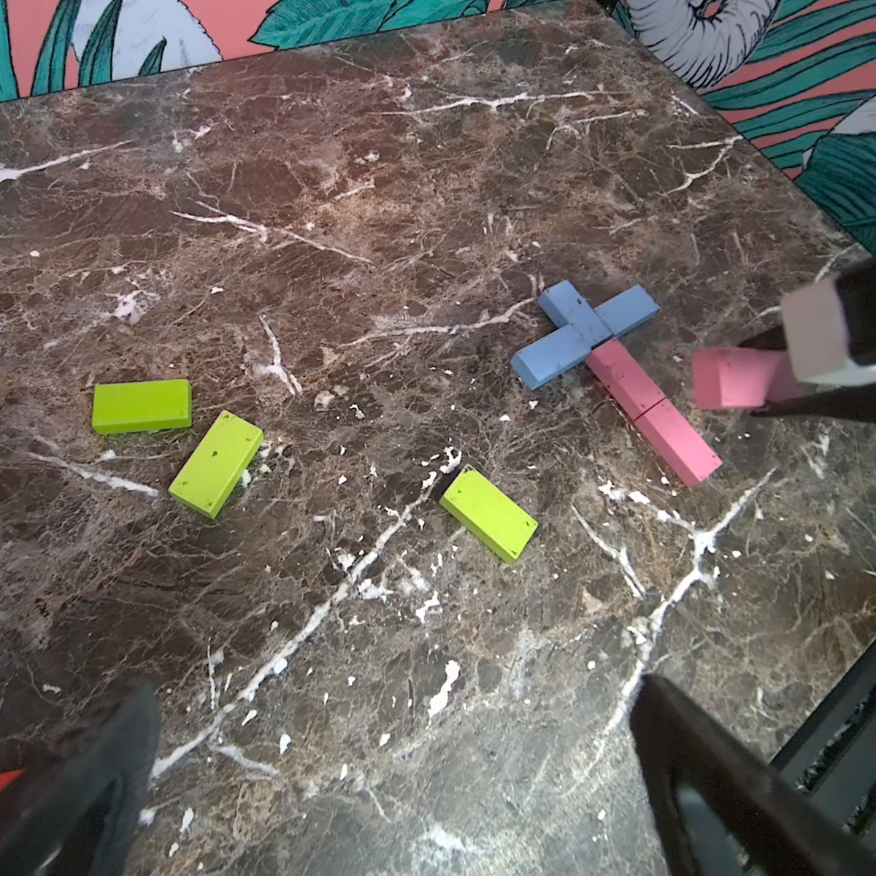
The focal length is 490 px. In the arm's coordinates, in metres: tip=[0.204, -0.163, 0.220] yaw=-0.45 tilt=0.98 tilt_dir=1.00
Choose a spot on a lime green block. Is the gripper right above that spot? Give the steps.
Lime green block: at (480, 506)
Spot straight below the gripper: (332, 707)
Error right in the picture ≈ 0.090 m
Error up in the picture ≈ 0.109 m
Picture right, in the arm's axes = (cos(yaw), sin(yaw)) = (cos(-0.45), sin(-0.45)) = (0.900, -0.435)
Picture up, in the arm's axes = (-sin(yaw), cos(yaw)) = (0.435, 0.900)
Move = error right × picture right + error up × picture up = 0.090 × (0.900, -0.435) + 0.109 × (0.435, 0.900) = (0.128, 0.059) m
New position = tip + move = (0.204, -0.163) + (0.128, 0.059) = (0.332, -0.104) m
Length of the move = √(0.128² + 0.059²) = 0.141 m
Lined up (within 0.02 m)? 0.141 ≥ 0.02, so no
